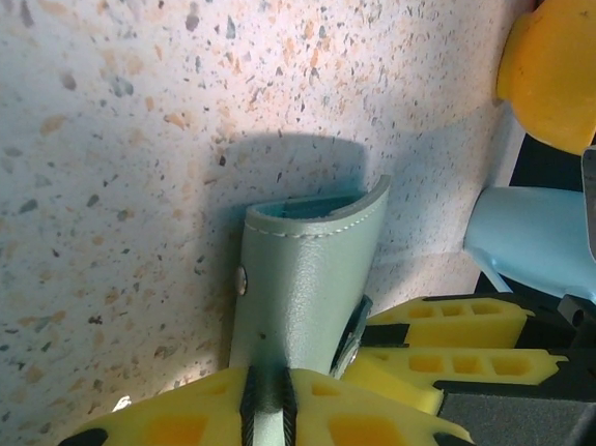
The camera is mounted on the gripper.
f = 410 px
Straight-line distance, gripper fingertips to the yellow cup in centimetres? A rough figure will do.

25 centimetres

